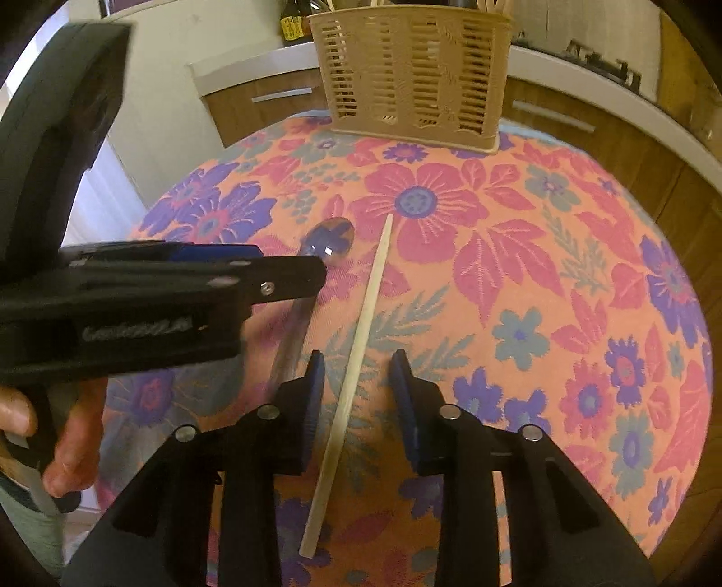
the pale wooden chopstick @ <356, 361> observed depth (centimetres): 13
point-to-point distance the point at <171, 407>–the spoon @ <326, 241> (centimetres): 14
